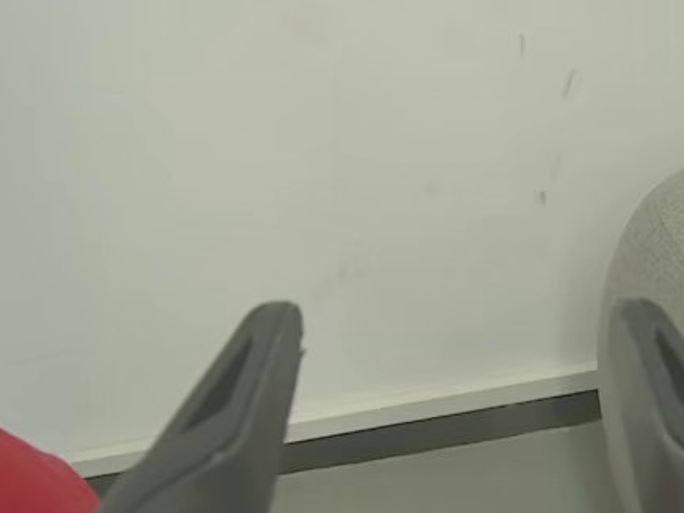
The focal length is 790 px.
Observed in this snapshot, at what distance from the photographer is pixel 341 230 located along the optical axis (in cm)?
63.9

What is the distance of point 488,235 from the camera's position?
62.7 cm

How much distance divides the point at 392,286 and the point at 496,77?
19.4cm

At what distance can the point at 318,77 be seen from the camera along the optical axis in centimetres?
58.5

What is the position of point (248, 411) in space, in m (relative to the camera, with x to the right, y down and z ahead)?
(-0.011, 0.018, 0.092)

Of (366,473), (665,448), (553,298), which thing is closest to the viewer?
(665,448)

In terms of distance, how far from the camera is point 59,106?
24.24 inches

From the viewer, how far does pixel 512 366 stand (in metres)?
0.682

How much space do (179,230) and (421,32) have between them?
0.816 ft

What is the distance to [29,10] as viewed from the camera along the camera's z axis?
0.586 m

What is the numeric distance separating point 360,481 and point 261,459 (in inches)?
26.15

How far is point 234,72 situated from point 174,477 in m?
0.533

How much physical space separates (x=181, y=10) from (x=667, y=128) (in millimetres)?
366

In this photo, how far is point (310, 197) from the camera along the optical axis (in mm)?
627

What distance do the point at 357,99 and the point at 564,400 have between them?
32.7 cm

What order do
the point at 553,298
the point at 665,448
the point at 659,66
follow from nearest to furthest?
the point at 665,448 < the point at 659,66 < the point at 553,298

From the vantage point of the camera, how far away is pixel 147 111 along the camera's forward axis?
2.004 feet

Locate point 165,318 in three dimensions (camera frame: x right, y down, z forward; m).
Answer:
(-0.146, 0.053, 0.691)

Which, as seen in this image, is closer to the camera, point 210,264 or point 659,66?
point 659,66

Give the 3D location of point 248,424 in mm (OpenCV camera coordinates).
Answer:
(-10, 19, 91)

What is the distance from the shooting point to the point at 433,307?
662 millimetres

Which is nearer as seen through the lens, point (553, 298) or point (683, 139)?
point (683, 139)
